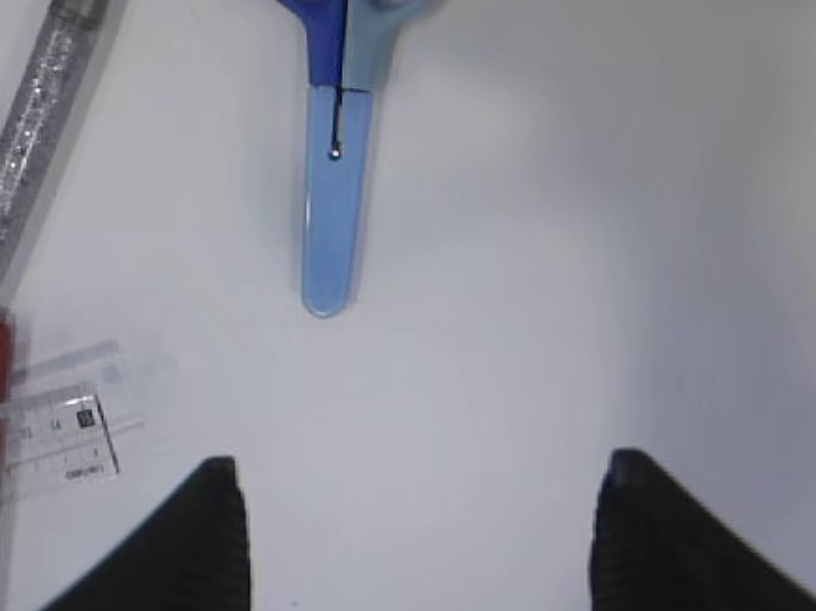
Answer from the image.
How far is the blue scissors from the closed-fingertip point along each camera axis (x right, y down, z forward)? Report x, y, z in inches, measured from the fingertips. [-0.8, -4.0, 5.7]
With the camera at the origin and axes x right, y down, z forward, what are the coordinates of the silver glue tube in inches? [-4.1, -2.7, 10.5]
